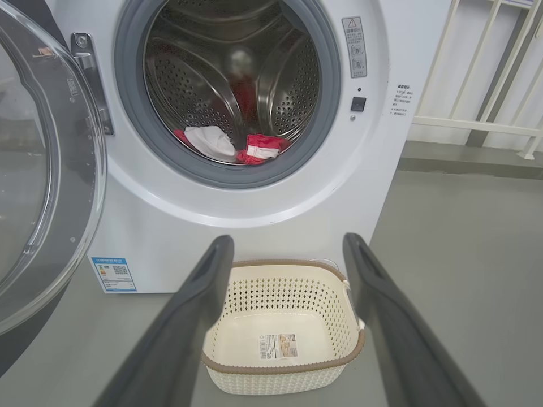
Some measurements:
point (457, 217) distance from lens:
0.996 m
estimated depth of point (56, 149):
0.310 m
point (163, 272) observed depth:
0.600 m
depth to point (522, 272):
0.768 m
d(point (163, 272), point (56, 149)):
0.357 m
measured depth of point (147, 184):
0.493 m
